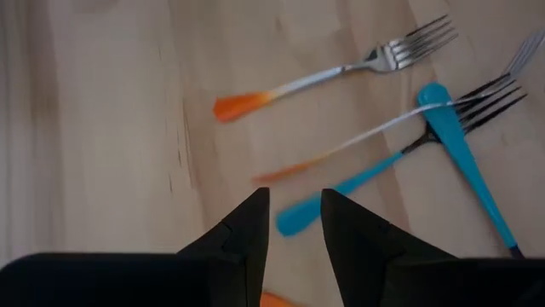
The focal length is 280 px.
Looking down the gripper's axis, the fingertips are behind the dark metal fork at column 481, row 109 by 9.0 cm.
Compared with the jaws, the dark metal fork at column 481, row 109 is off to the right.
Aligning the claw with the orange handle at column 233, row 106 in the end effector's frame takes 4.1 cm left and 2.0 cm up.
Going by the hand-eye camera, the hand must shift toward the dark metal fork at column 481, row 109 up.
